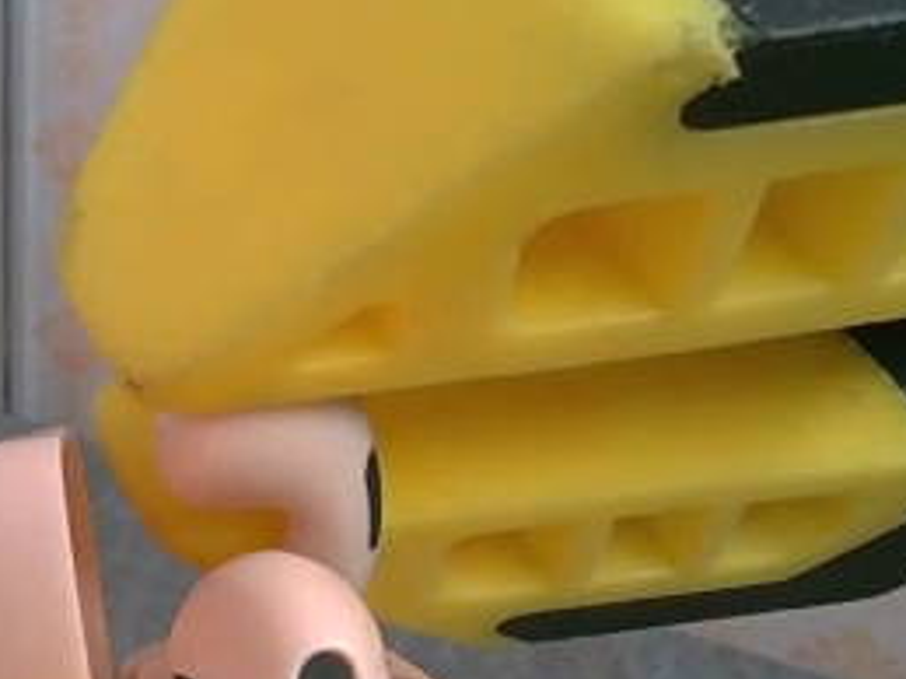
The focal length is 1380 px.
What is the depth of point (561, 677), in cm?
65.8
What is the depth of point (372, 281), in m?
0.073
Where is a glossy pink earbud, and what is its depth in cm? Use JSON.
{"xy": [260, 467], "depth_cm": 8.4}
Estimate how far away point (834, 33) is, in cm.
6.5
